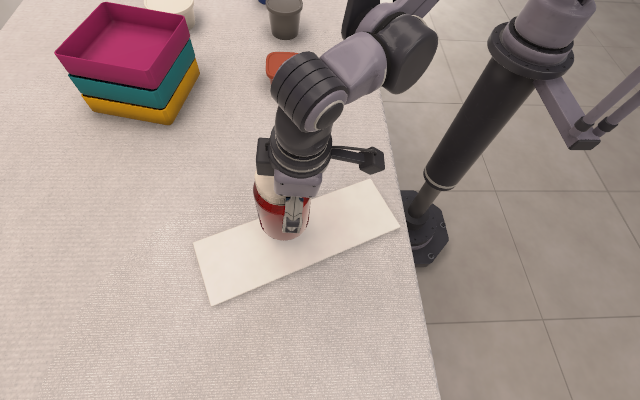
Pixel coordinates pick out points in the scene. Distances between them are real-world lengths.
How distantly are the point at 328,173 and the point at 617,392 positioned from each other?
1.401m

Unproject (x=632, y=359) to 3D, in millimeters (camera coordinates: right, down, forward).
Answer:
(1196, 610, 1228)

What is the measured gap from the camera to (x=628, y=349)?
49.04 inches

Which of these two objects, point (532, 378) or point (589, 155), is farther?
point (589, 155)

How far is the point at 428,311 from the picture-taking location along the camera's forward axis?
1.263 meters

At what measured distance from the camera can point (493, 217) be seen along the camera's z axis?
59.11 inches

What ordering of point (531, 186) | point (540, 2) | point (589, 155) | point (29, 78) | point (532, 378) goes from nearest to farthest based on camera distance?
point (540, 2), point (29, 78), point (532, 378), point (531, 186), point (589, 155)

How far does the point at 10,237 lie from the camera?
1.786 ft

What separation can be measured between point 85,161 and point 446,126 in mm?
1662

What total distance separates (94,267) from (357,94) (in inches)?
20.41

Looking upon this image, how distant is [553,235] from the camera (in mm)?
1476

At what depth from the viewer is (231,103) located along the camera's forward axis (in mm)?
736

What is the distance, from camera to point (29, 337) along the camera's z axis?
47.2 centimetres

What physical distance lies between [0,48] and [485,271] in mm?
1721

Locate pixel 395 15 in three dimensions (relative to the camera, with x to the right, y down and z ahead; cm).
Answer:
(6.5, -16.0, 27.8)

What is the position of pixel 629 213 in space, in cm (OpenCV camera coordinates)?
(151.3, 6.6, 156.9)

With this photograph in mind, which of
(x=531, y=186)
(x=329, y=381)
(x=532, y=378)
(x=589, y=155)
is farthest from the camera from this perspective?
(x=589, y=155)

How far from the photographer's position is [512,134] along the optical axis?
5.837 ft

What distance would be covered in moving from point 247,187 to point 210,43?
460 mm

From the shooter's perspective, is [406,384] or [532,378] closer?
[406,384]

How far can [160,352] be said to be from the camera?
47.5 cm

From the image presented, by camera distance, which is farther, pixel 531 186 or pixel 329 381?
pixel 531 186

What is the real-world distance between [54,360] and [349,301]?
44.0cm
